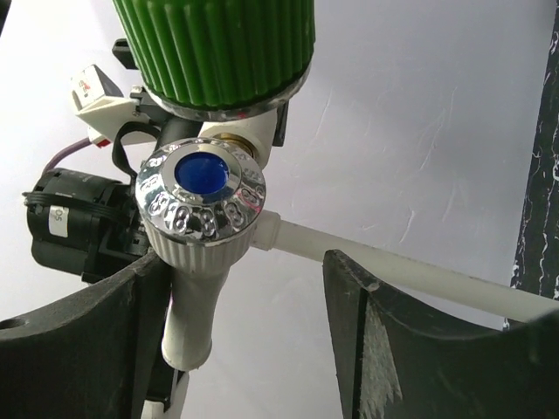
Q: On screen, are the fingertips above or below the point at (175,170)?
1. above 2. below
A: 2
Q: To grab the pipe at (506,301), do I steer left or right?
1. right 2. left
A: 1
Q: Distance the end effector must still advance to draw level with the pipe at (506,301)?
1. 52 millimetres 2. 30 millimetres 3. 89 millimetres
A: 1
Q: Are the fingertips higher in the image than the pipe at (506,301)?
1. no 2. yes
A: 2
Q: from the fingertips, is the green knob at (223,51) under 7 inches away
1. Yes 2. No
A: 1
